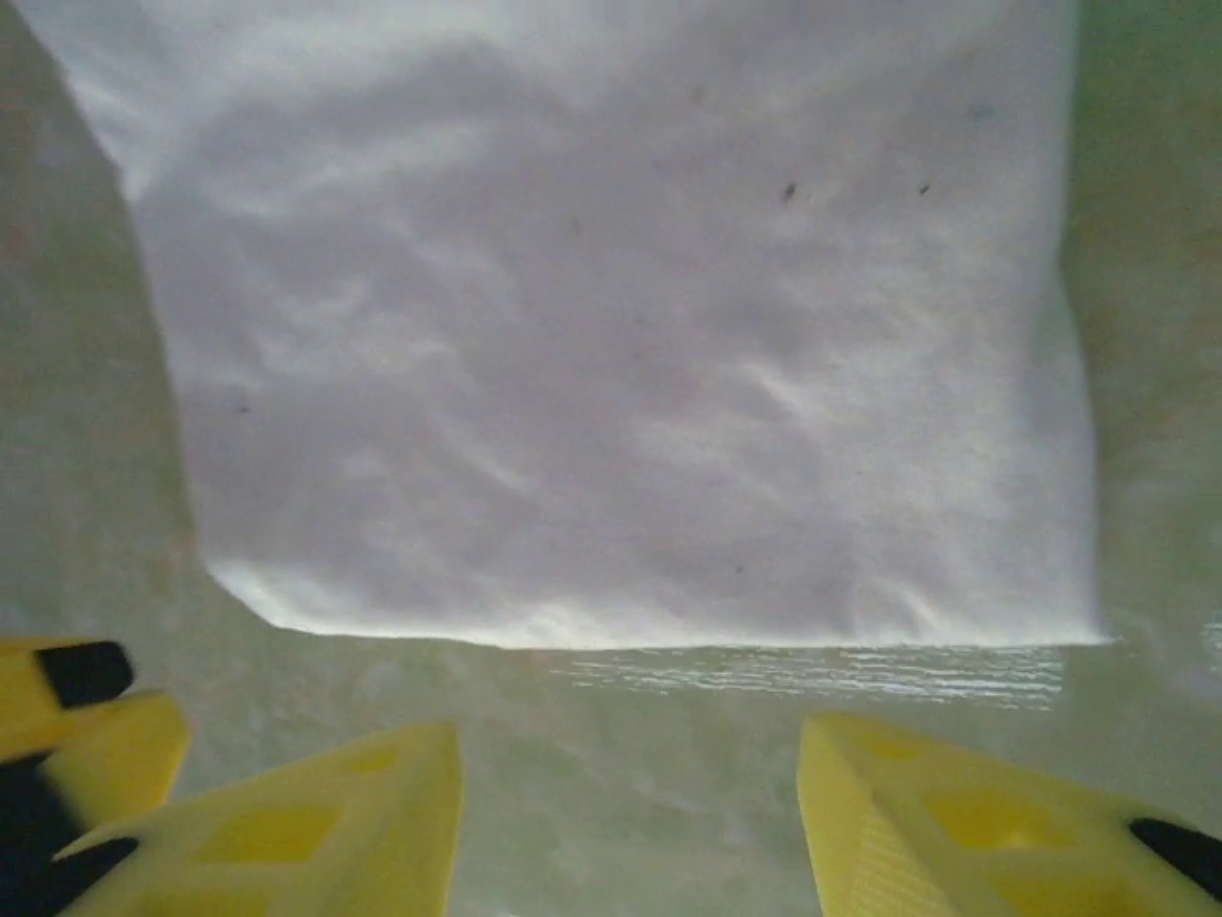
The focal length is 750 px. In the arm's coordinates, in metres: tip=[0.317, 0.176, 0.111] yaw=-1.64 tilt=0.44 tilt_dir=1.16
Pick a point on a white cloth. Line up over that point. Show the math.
White cloth: at (596, 323)
Spot straight below the gripper: (770, 531)
Offset right in the image ≈ -0.040 m
Offset up in the image ≈ 0.043 m
Image right, in the arm's axes = (cos(yaw), sin(yaw)) = (cos(-1.64), sin(-1.64)) = (-0.069, -0.998)
Image up, in the arm's axes = (-sin(yaw), cos(yaw)) = (0.998, -0.069)
Move = offset right × image right + offset up × image up = -0.040 × (-0.069, -0.998) + 0.043 × (0.998, -0.069) = (0.046, 0.037) m
New position = tip + move = (0.317, 0.176) + (0.046, 0.037) = (0.363, 0.213) m
Length of the move = √(0.046² + 0.037²) = 0.059 m
Already lined up (within 0.02 m)? 0.059 ≥ 0.02, so no
